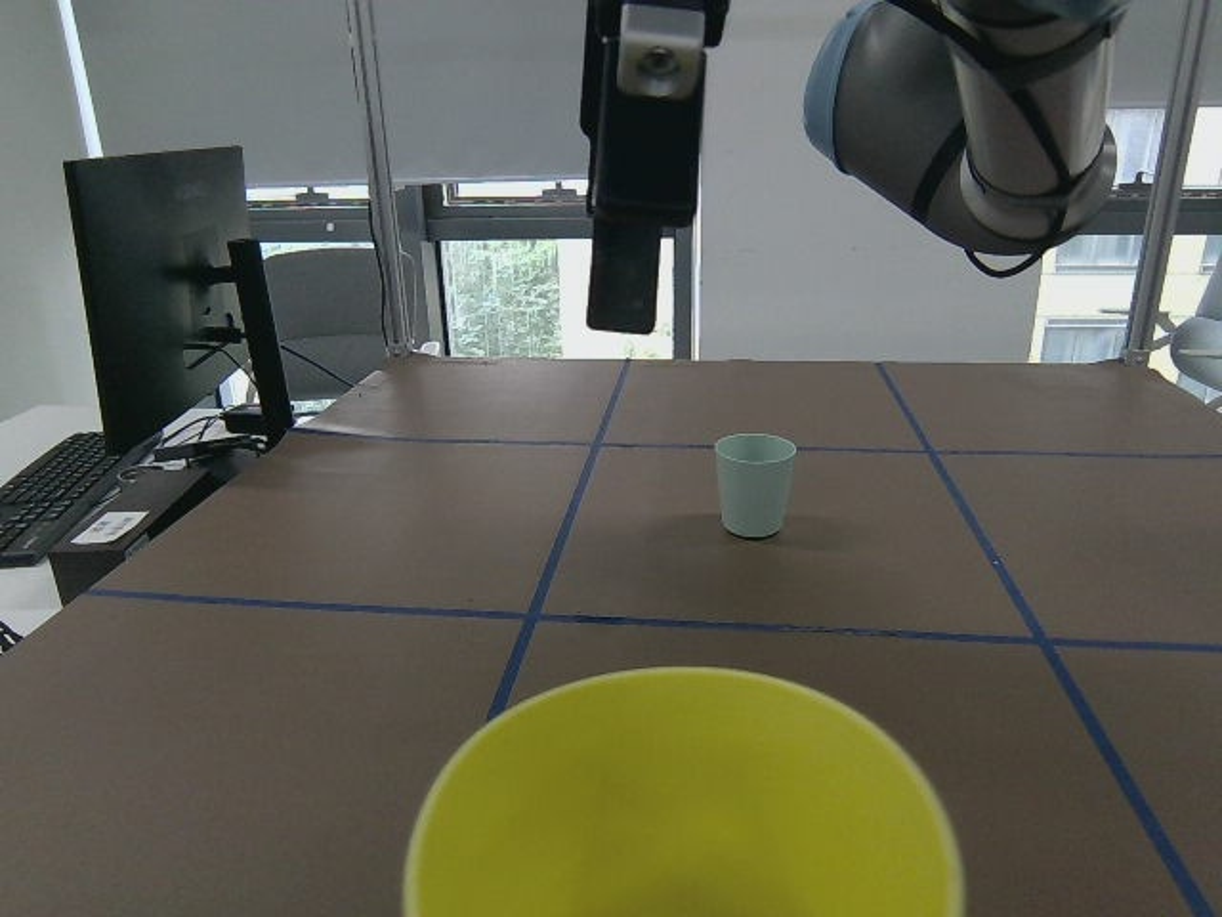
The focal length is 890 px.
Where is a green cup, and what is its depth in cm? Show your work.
Position in the image: (753, 459)
Endpoints: (755, 434), (755, 537)
Span in pixels = 537 - 434 = 103 px
True span ≈ 10.4 cm
Distance from the camera = focal length · true span / span in pixels = 890 · 10.4 / 103 = 89.9 cm
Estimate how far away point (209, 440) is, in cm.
128.0
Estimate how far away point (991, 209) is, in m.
0.484
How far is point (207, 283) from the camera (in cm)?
121.5
